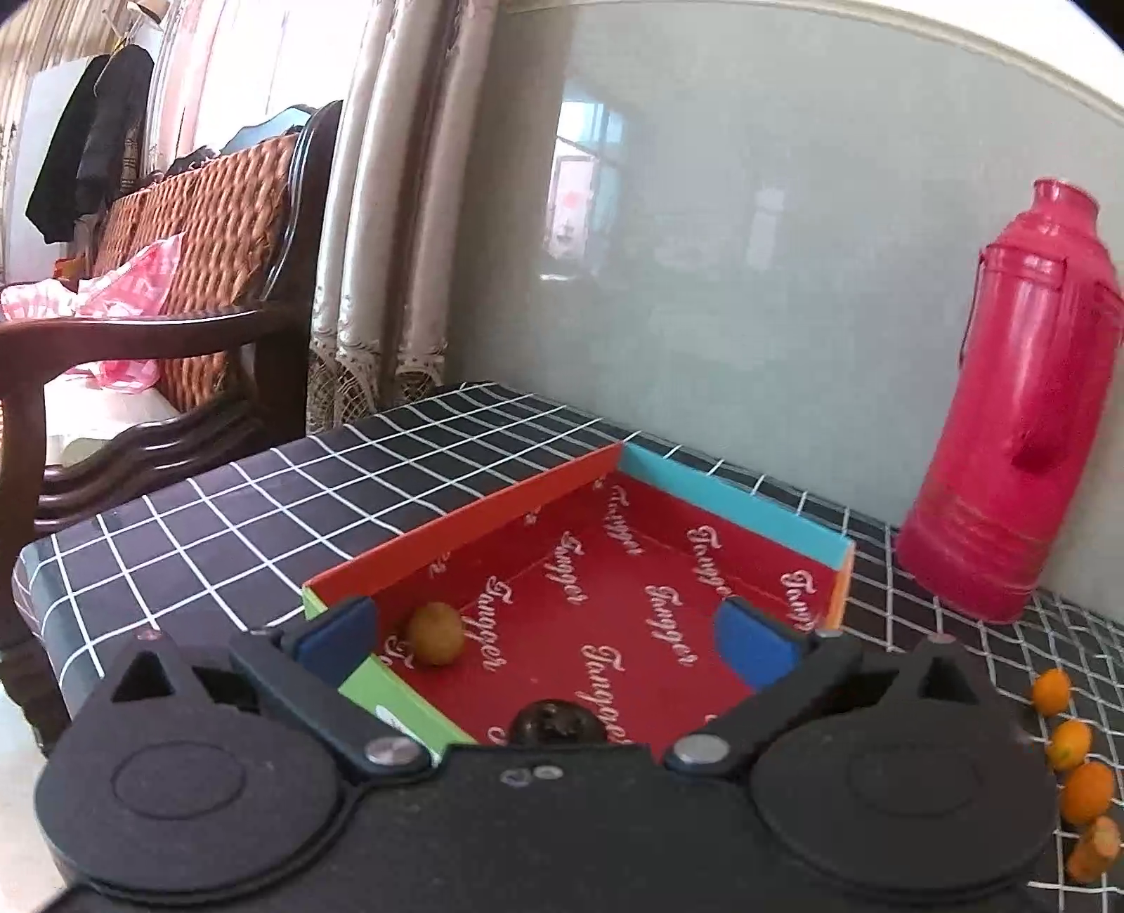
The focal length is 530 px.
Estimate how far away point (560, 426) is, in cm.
52.0
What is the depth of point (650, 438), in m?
0.532
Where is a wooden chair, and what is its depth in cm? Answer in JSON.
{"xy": [182, 282], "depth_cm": 73.4}
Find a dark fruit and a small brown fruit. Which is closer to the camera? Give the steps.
Dark fruit: at (559, 720), depth ≈ 17.8 cm
Small brown fruit: at (436, 633), depth ≈ 20.7 cm
Depths: 17.8 < 20.7
Answer: dark fruit
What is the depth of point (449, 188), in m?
0.530
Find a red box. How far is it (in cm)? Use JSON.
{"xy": [731, 492], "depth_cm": 30.4}
